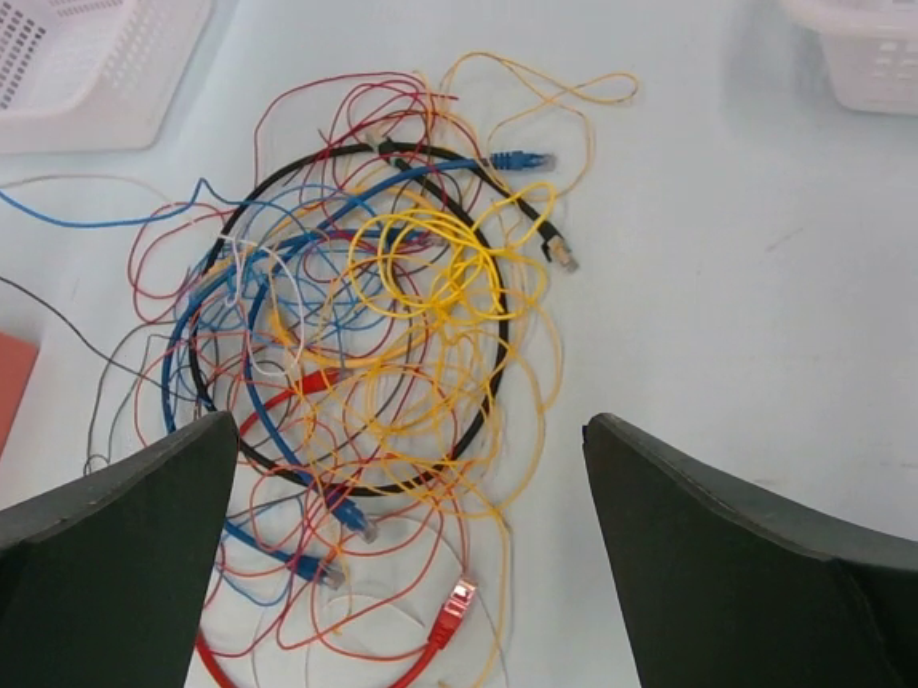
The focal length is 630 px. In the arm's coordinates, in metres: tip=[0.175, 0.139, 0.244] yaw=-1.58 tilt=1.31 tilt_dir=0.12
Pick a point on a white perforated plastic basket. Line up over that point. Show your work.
White perforated plastic basket: at (880, 42)
Going straight down, the gripper lands at: (592, 537)
Error right in the picture ≈ 0.168 m
Error up in the picture ≈ 0.201 m
Picture right, in the arm's axes = (cos(yaw), sin(yaw)) = (cos(-1.58), sin(-1.58)) = (-0.009, -1.000)
Picture up, in the arm's axes = (-sin(yaw), cos(yaw)) = (1.000, -0.009)
Move = error right × picture right + error up × picture up = 0.168 × (-0.009, -1.000) + 0.201 × (1.000, -0.009) = (0.199, -0.170) m
New position = tip + move = (0.175, 0.139) + (0.199, -0.170) = (0.374, -0.031) m
Distance to move = √(0.199² + (-0.170)²) = 0.262 m
Lined up already (within 0.02 m)? 0.262 ≥ 0.02, so no
